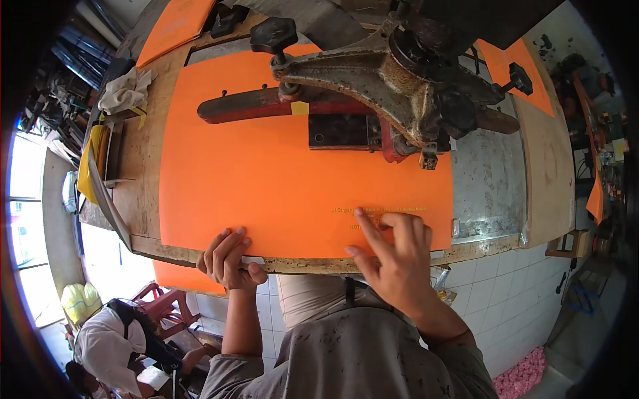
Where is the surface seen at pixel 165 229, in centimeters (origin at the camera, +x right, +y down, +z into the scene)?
(-28.7, 5.8, 28.2)

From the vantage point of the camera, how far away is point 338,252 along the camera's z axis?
0.952 ft

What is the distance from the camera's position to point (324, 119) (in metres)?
0.25

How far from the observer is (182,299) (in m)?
0.98

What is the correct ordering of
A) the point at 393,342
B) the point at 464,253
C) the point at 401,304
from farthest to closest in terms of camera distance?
the point at 464,253 > the point at 393,342 > the point at 401,304

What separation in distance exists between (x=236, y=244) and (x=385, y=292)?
212mm

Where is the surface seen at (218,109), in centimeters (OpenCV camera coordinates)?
(-13.0, -10.8, 20.8)

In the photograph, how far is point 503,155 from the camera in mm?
292

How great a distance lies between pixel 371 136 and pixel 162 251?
40.8 centimetres

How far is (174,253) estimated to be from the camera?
28.5cm

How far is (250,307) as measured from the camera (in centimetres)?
34.1

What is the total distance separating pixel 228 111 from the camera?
212mm

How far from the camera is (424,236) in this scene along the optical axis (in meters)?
0.24

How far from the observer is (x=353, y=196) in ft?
0.94

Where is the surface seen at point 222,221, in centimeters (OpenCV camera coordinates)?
(-15.7, 3.7, 28.6)

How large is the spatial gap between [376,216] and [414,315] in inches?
6.43

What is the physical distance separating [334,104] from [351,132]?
47 mm

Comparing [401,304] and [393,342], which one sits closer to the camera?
[401,304]

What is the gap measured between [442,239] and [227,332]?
18.15 inches

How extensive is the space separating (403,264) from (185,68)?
52.2 centimetres

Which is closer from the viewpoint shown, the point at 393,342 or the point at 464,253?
the point at 393,342

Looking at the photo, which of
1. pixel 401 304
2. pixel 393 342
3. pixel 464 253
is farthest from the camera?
pixel 464 253
